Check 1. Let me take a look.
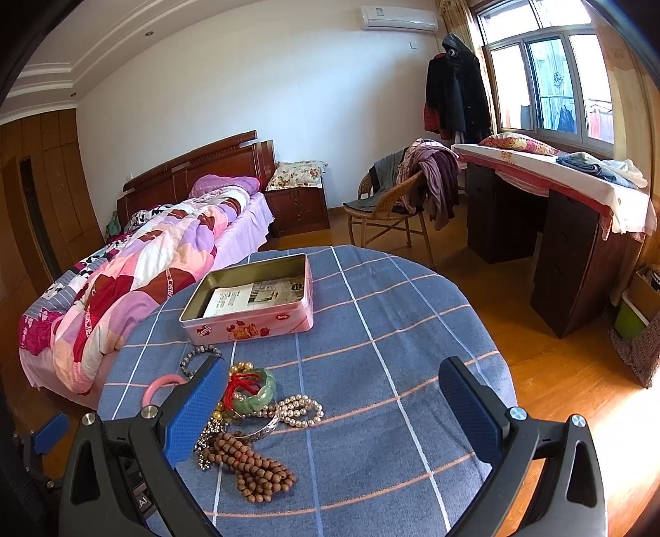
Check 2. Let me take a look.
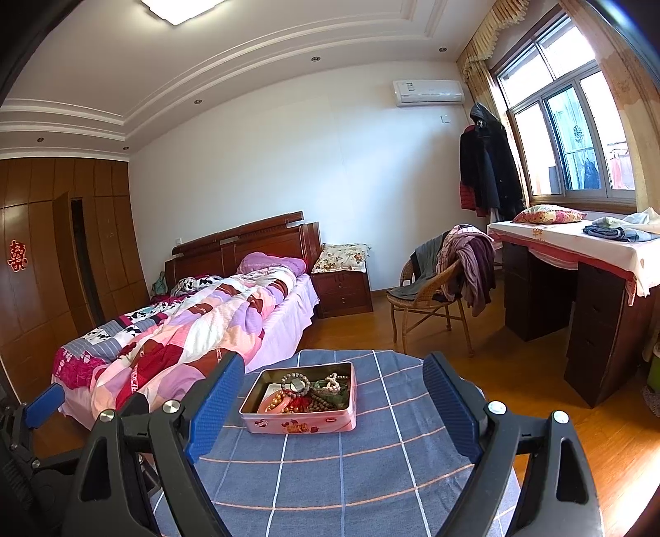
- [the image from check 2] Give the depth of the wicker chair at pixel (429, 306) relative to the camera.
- approx. 50.2 in
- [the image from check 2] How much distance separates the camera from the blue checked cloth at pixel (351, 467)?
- approx. 11.3 in
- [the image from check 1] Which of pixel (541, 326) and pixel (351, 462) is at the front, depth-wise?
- pixel (351, 462)
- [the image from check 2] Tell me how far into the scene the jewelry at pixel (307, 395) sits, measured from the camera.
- approx. 17.4 in
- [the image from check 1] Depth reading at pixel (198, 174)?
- approx. 81.7 in
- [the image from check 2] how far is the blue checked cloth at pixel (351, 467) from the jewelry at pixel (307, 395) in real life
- approx. 7.0 in
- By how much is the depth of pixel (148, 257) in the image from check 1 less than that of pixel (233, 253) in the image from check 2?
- 68.3 in
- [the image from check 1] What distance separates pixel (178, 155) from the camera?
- approx. 82.5 in
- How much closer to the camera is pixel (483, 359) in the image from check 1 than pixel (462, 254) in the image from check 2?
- 34.4 in
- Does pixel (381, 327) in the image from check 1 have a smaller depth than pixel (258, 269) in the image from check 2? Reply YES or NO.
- YES
